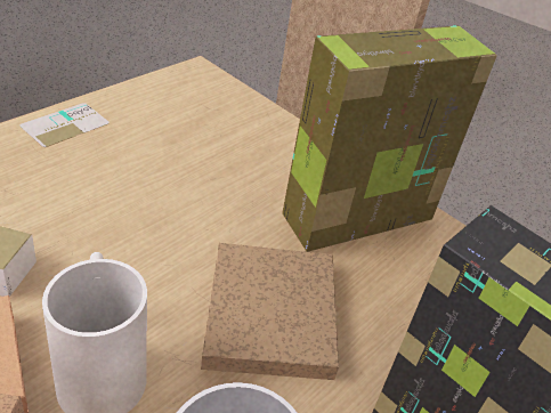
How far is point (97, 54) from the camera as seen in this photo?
104.50 inches

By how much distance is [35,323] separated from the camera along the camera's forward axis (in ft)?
1.792

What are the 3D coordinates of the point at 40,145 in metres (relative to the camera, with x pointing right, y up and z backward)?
(-0.266, 0.071, -0.720)

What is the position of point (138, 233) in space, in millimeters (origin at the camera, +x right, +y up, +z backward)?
(-138, -26, -638)

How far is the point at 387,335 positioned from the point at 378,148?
177 millimetres

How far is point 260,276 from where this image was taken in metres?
0.587

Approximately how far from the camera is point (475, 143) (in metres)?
2.540

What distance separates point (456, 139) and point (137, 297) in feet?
1.175

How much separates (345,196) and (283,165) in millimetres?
156

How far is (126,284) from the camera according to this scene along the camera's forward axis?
18.68 inches

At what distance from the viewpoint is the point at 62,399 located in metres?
0.481

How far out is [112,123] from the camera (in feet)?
2.519

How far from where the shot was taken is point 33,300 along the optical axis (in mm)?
563
